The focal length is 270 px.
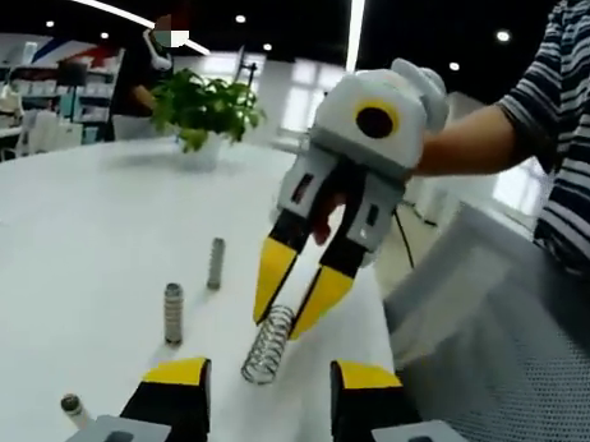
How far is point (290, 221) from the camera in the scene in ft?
0.54

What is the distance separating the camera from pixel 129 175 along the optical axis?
0.62 meters

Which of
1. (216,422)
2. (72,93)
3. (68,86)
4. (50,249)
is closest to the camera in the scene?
(216,422)

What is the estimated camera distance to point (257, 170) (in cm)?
101.3

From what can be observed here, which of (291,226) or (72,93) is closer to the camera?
(291,226)

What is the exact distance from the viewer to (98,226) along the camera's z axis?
334mm

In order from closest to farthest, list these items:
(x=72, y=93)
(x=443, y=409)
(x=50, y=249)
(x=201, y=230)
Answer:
(x=443, y=409)
(x=50, y=249)
(x=201, y=230)
(x=72, y=93)

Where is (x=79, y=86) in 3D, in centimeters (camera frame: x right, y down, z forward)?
(-276.1, -183.4, 236.9)

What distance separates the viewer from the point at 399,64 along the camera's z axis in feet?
0.54

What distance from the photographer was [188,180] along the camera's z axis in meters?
0.67

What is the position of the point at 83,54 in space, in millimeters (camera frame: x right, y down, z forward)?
(-3640, -3052, 2978)

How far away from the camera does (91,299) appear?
0.20 metres

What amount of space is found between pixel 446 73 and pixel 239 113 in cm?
437.2

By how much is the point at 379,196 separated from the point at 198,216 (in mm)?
360

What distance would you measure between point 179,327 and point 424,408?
0.23 meters

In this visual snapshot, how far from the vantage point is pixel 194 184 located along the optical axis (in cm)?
65.1

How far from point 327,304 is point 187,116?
2.598 ft

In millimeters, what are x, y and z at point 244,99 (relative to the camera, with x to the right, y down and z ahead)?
(-158, -399, 807)

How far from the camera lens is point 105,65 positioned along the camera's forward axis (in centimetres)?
349.1

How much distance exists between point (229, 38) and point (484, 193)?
4878 millimetres

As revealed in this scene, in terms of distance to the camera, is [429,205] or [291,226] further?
[429,205]

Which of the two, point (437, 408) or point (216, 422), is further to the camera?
point (437, 408)

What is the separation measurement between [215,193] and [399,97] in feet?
1.74
